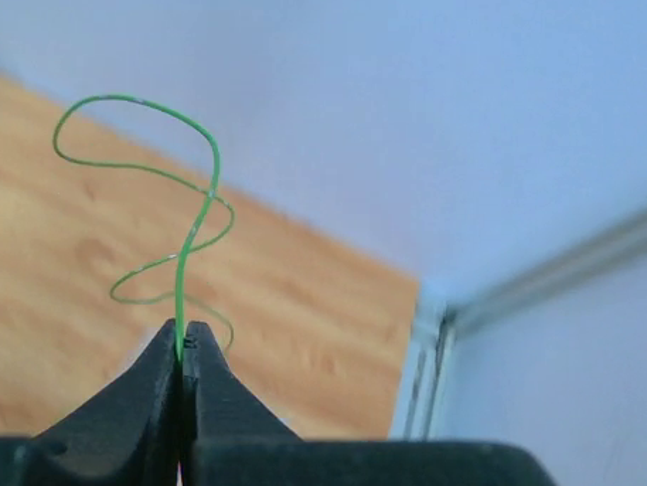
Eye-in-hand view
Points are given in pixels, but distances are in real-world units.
* **Distance (the spot at (399, 234), the spot at (356, 265)):** 6.6cm
* **depth at the spot at (16, 172):** 59.6cm
* **nearest pick (the spot at (183, 135), the spot at (487, 461)):** the spot at (487, 461)
* **farther one between the spot at (344, 34) and the spot at (344, 449):** the spot at (344, 34)
* **camera range to the spot at (356, 265):** 74.1cm
